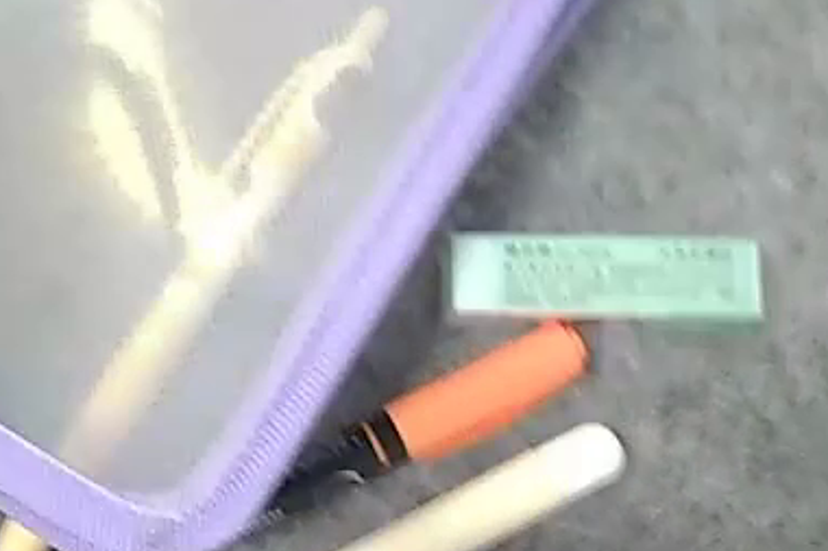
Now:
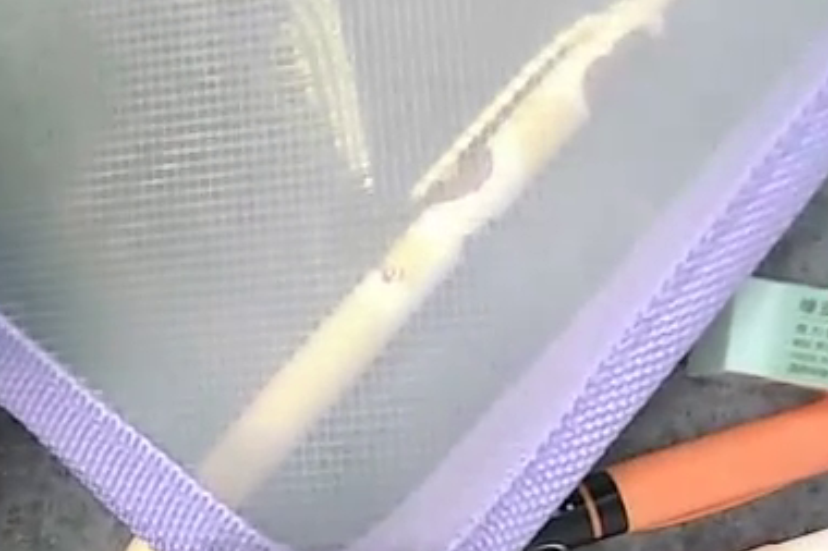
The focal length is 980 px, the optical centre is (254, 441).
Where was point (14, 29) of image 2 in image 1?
out of view
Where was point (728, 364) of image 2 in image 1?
[460, 306]
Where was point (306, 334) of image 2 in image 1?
[134, 340]
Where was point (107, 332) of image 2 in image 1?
out of view
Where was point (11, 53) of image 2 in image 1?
out of view
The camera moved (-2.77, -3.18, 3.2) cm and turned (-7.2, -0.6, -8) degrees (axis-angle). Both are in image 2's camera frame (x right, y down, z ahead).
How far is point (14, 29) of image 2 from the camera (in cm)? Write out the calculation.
In image 1: out of view, so can't triangulate
Depth by eye ≈ 17.6 cm
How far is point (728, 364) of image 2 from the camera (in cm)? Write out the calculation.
In image 1: (460, 306)
Lens distortion: small
Corrected for the turn = (460, 306) rotated by (7.2, 0.6, 8) degrees = (502, 209)
Disparity in x = 502 - 728 = -226 px
Pixels from centre = 502 - 254 = 248 px
Depth = (focal length · move right - pixels from centre · move ahead) / disparity = (980 · (-2.77) - 248 · 3.2) / (-226) = (-2714.6 - 793.6) / (-226) = -3508.2 / (-226) = 15.5 cm
